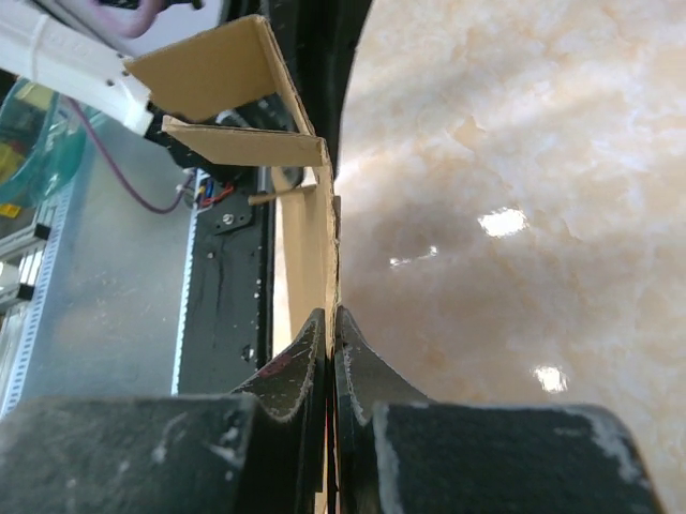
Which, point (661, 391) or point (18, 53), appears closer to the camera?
point (661, 391)

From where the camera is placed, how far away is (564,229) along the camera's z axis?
35.3 cm

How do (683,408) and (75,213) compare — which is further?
(75,213)

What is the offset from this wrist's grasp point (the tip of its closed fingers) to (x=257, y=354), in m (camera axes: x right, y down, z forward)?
(-0.090, 0.084, 0.315)

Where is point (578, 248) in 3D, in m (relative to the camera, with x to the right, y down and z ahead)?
(0.193, -0.010, 0.342)

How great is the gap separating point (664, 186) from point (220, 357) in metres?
0.46

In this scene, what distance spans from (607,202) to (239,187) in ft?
1.38

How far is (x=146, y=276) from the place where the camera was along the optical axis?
603 mm

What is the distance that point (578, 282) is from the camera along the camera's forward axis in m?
0.33

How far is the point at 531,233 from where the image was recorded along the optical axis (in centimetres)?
36.5

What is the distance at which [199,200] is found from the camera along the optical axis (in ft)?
1.96

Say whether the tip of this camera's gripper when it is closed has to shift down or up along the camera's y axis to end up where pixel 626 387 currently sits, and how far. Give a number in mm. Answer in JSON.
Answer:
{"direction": "down", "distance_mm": 70}

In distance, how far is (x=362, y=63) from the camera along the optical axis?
0.54 metres

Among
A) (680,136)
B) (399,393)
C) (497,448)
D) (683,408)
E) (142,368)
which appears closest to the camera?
(497,448)

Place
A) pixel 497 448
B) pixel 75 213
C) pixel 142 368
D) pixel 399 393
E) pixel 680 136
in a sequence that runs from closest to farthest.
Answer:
pixel 497 448 < pixel 399 393 < pixel 680 136 < pixel 142 368 < pixel 75 213

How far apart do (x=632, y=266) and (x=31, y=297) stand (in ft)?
2.92

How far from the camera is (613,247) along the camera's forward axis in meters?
0.33

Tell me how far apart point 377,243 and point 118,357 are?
40.0 cm

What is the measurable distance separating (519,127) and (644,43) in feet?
0.41

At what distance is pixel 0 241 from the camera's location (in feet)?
2.73

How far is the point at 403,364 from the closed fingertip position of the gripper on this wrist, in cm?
25.2

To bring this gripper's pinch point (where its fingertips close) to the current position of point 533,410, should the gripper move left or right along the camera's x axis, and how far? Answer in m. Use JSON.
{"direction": "right", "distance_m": 0.019}

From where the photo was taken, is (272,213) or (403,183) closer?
(403,183)

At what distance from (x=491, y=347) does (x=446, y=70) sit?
1.022 feet

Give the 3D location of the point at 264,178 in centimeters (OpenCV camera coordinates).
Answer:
(-10.4, -10.9, 55.4)

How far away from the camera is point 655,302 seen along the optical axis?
30.5cm

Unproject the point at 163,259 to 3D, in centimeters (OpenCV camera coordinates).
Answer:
(-25.6, -0.1, 59.8)
